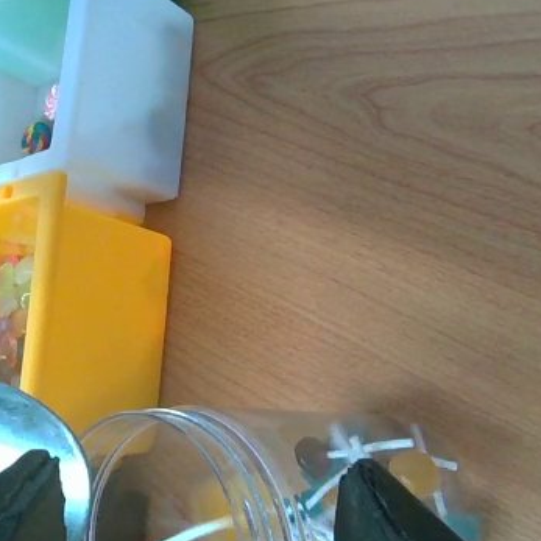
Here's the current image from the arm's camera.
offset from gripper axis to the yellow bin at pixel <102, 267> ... left 4.5 centimetres; down 3.8 centimetres
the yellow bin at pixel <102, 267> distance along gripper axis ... 16.3 centimetres
